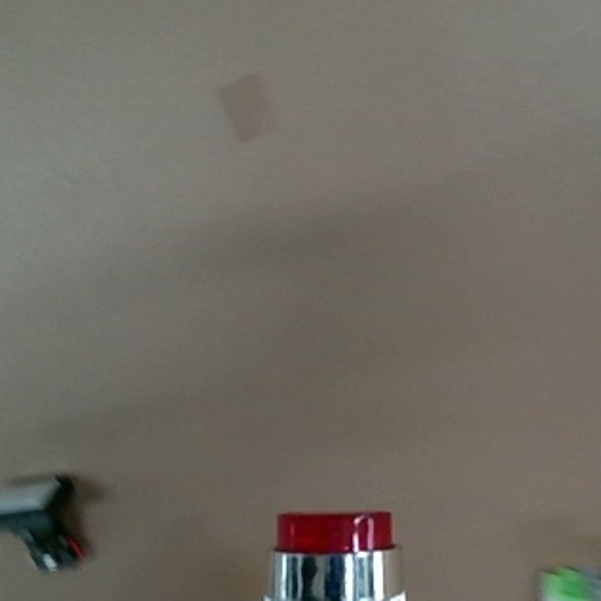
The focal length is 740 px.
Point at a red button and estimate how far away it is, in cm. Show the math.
Location: (306, 531)
Opposite edges: (277, 532), (391, 532)
Size in the image = 391 − 277 = 114 px
Physical size ≈ 2.3 cm
Depth = focal length × physical size ÷ size in the image = 740 × 2.3 ÷ 114 = 14.9 cm
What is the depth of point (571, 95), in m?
0.359
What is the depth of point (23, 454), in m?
0.466
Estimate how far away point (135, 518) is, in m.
0.474
